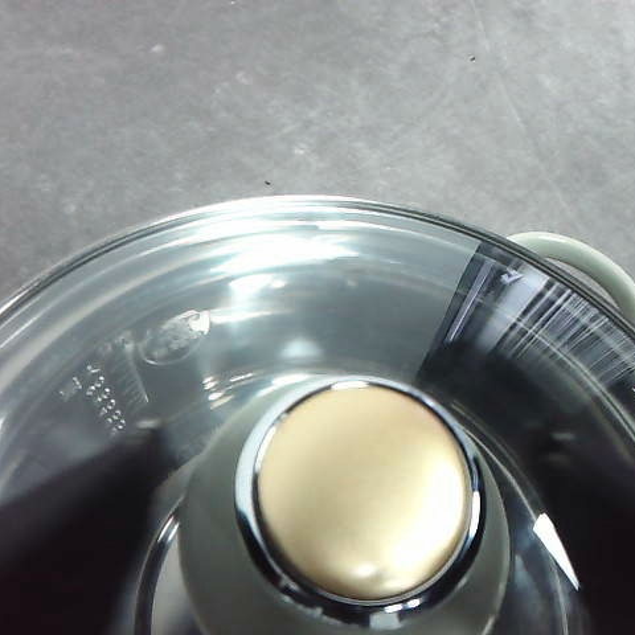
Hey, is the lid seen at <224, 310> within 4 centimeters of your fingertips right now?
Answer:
No
